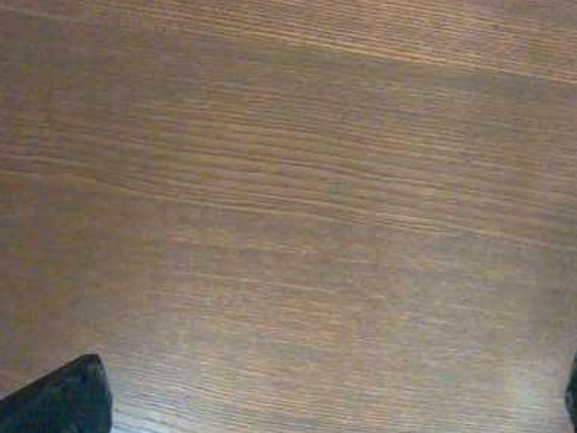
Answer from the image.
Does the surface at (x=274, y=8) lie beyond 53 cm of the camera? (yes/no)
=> No
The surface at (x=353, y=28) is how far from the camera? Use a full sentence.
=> The camera depth at the surface at (x=353, y=28) is 29.4 cm.
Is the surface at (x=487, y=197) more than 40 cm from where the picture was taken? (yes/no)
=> No
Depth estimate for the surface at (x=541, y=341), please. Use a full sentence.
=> The surface at (x=541, y=341) sits 28.5 cm from the camera.
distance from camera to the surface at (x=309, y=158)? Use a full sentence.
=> The estimated depth of the surface at (x=309, y=158) from the camera is 30.0 cm.
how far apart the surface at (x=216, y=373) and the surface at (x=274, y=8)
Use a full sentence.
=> The distance separating the surface at (x=216, y=373) and the surface at (x=274, y=8) is roughly 23.7 cm.
